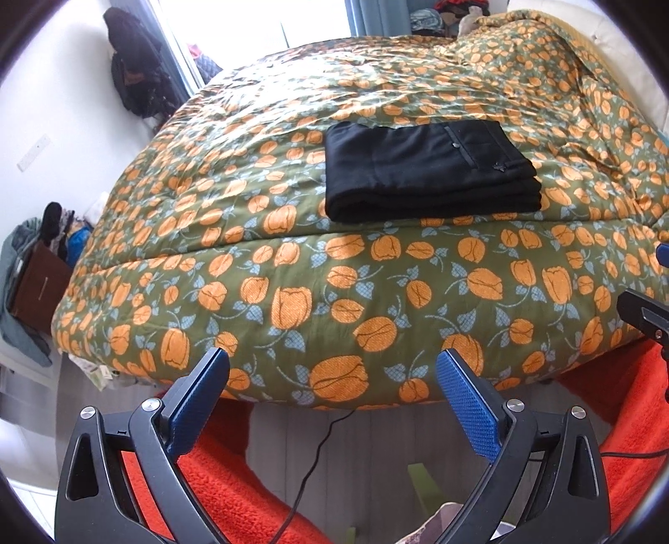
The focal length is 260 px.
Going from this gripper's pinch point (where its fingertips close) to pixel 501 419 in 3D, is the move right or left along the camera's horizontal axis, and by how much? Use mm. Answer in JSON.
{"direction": "right", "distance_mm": 52}

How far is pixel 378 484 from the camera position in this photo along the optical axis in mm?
514

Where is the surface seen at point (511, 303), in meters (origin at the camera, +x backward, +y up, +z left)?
(-0.223, -0.027, -0.188)

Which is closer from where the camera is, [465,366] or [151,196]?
[465,366]

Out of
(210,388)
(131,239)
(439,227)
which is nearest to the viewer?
(210,388)

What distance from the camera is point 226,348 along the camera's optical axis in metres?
0.257

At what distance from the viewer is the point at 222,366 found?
0.101 meters

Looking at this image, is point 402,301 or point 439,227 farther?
point 439,227

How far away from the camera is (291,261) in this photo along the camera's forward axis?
30.3cm

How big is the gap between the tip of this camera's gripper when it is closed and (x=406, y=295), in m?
0.144

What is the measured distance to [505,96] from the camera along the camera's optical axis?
1.612 ft

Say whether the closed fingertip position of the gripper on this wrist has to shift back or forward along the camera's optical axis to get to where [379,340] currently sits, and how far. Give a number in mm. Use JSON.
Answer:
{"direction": "forward", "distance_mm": 108}

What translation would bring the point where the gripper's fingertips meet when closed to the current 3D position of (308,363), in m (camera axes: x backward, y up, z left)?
(-0.111, -0.048, 0.022)

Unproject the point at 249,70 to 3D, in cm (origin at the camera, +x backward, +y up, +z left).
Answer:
(-105.2, 116.1, 46.3)

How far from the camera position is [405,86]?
569 millimetres

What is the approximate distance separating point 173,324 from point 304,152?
361mm

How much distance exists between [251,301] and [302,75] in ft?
2.994

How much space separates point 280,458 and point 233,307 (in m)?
0.573

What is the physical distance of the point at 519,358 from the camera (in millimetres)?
204

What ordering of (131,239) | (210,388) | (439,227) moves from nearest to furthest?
(210,388) → (439,227) → (131,239)

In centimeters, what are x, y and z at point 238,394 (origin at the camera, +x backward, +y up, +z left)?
(-25.3, -12.9, 10.3)

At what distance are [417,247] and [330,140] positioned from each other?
0.812 feet

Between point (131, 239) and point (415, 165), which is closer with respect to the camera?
point (415, 165)

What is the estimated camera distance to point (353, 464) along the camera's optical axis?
0.559m

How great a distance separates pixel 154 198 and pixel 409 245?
1.882 ft

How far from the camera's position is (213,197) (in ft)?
1.381

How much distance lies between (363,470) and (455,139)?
76.3 centimetres
